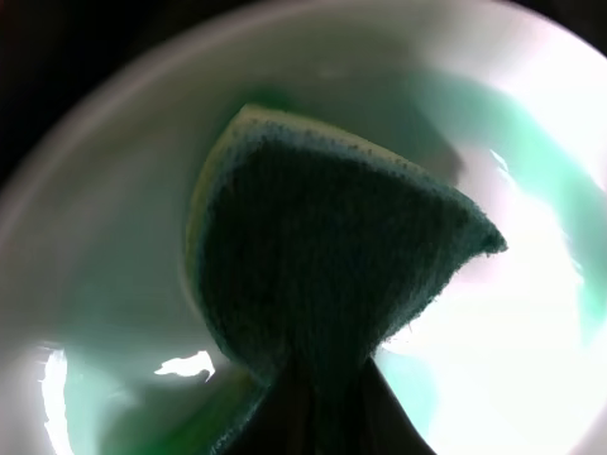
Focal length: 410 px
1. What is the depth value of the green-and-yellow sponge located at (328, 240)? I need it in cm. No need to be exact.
Approximately 10 cm.
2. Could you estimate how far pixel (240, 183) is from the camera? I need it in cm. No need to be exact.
Approximately 10 cm.
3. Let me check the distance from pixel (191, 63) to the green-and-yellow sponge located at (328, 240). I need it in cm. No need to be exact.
Approximately 5 cm.
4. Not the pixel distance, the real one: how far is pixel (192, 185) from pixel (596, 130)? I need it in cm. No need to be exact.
Approximately 10 cm.
